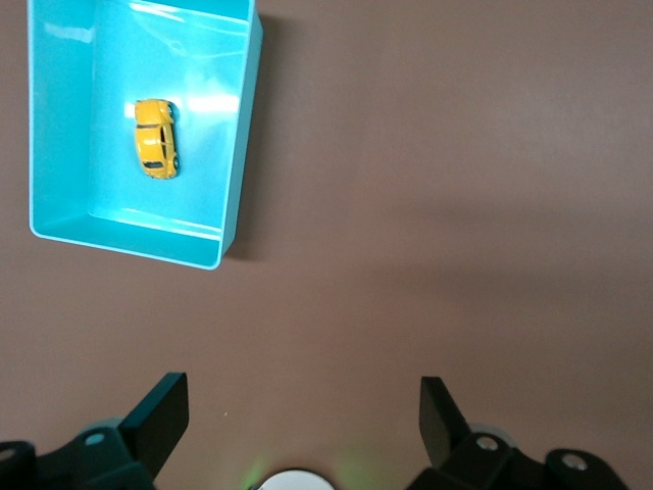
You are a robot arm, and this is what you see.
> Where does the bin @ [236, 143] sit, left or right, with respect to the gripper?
I'm going with left.
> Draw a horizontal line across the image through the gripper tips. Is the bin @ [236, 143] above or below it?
In the image, the bin @ [236, 143] is above the gripper tips.
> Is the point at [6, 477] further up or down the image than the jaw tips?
In the image, the point at [6, 477] appears further down.
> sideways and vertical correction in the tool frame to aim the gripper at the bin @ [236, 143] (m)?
You'd move 0.101 m to the left and 0.160 m up.
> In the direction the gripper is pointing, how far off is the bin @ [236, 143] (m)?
0.318 m along the approach axis.
